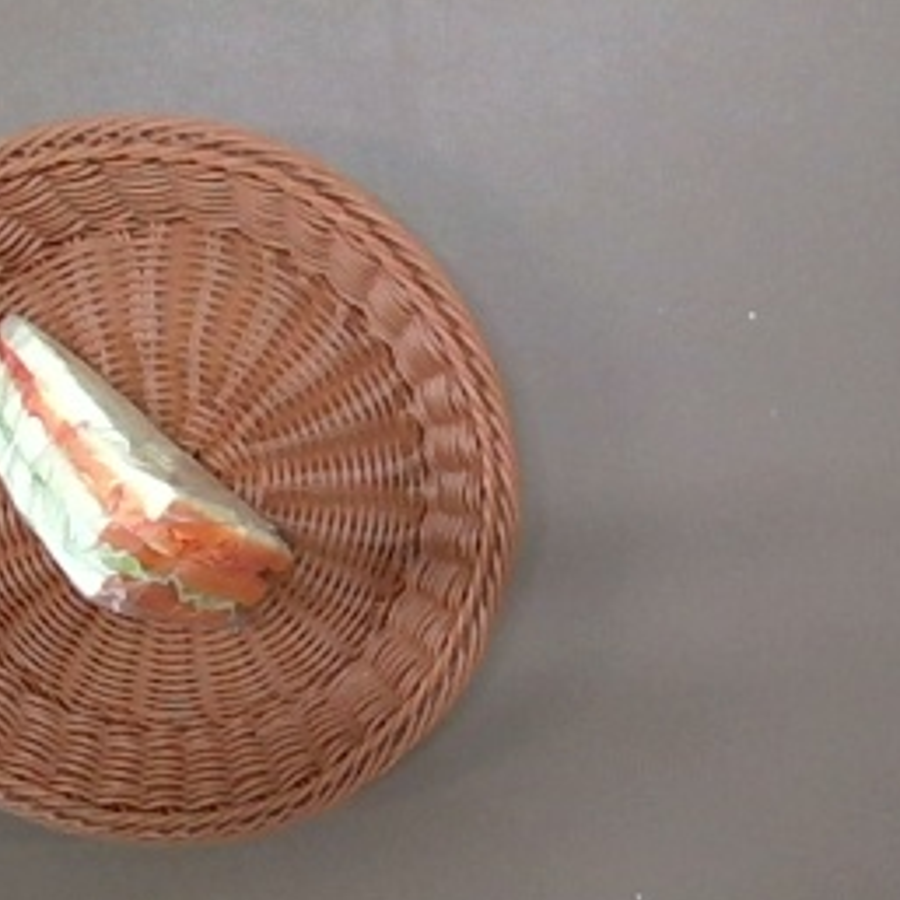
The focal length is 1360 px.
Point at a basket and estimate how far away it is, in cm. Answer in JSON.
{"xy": [243, 295], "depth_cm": 56.3}
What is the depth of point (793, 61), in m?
0.556
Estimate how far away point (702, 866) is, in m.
0.646
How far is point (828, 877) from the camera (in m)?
0.649
